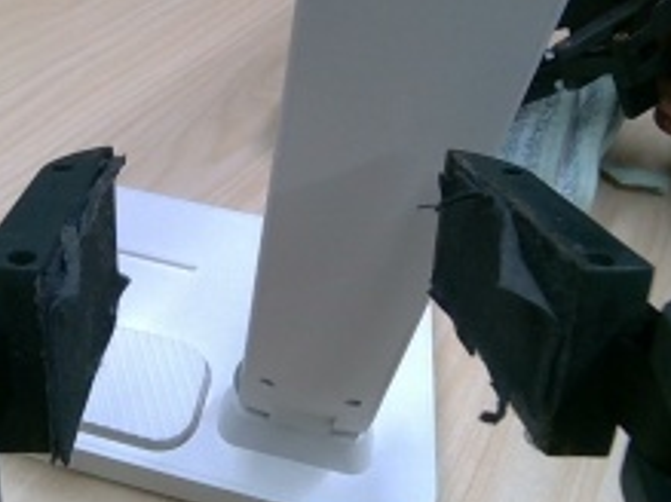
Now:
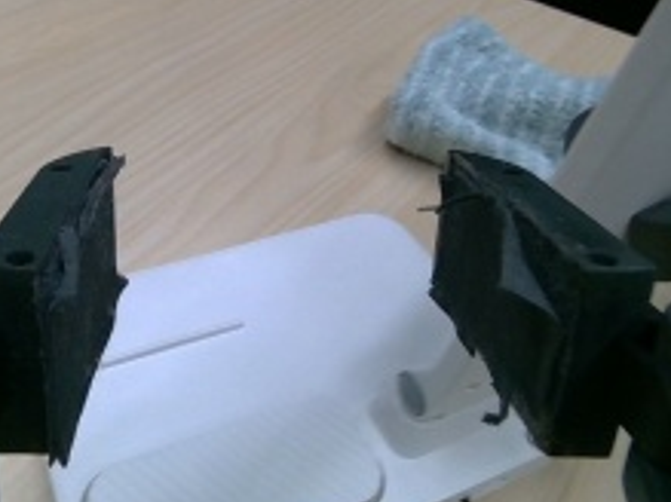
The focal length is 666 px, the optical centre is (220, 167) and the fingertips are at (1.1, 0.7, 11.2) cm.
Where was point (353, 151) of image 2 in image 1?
[256, 148]
